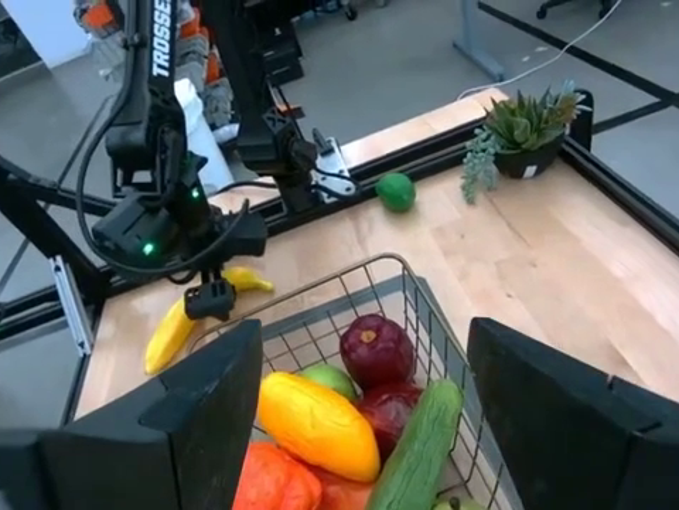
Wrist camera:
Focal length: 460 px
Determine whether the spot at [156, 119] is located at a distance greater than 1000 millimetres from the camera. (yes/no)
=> no
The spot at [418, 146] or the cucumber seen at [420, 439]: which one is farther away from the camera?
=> the spot at [418, 146]
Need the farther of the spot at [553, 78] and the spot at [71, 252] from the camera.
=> the spot at [553, 78]
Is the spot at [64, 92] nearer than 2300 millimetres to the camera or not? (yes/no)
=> no
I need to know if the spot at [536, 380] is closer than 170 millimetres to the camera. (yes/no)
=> yes
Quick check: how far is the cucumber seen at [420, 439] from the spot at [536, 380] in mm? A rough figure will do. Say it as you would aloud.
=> two hundred seventy-three millimetres
